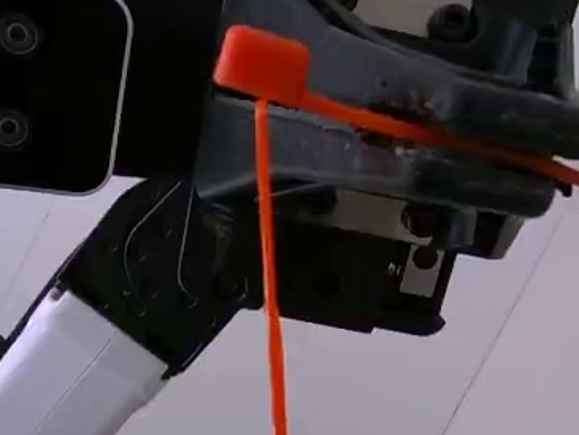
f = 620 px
what depth is the point at column 370, row 199 at
[a] 12.6 centimetres
[b] 4.1 centimetres
[c] 2.4 centimetres
[d] 7.2 centimetres
-> a
How far does the camera sit from the point at column 108, row 286?
[a] 31.7 centimetres
[b] 22.2 centimetres
-> b
Need the closer of the point at column 533, row 243 and the point at column 459, row 199 to the camera.
[a] the point at column 459, row 199
[b] the point at column 533, row 243
-> a
depth from camera for the point at column 400, row 365
[a] 82.9 centimetres
[b] 45.7 centimetres
-> a
Let me know the depth of the point at column 184, row 407.
[a] 132.4 centimetres
[b] 80.5 centimetres
-> b
Let me know the depth of the point at column 219, row 427.
[a] 376.1 centimetres
[b] 81.0 centimetres
[c] 174.5 centimetres
[d] 37.6 centimetres
-> b
